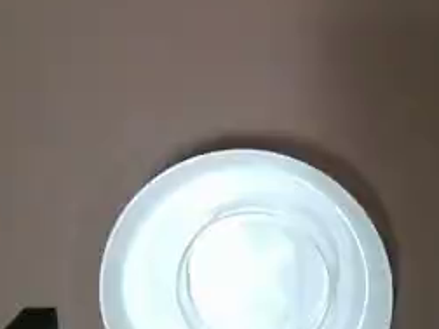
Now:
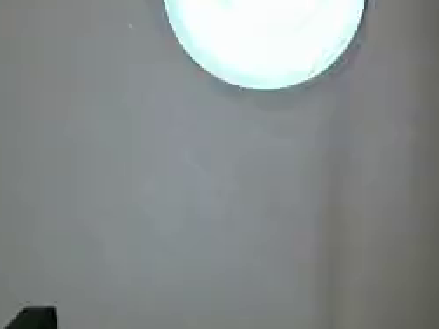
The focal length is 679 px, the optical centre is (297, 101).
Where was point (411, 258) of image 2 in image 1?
out of view
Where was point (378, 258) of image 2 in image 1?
out of view
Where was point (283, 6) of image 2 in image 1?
[273, 314]
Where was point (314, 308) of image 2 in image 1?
out of view
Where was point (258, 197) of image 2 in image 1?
out of view
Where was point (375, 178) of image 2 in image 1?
out of view
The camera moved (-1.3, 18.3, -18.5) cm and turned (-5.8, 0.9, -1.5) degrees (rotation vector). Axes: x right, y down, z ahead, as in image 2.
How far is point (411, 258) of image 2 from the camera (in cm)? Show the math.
In image 1: out of view, so can't triangulate
Estimated depth ~ 67.2 cm
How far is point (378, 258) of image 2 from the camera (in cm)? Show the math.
In image 1: out of view, so can't triangulate
Estimated depth ~ 67.4 cm
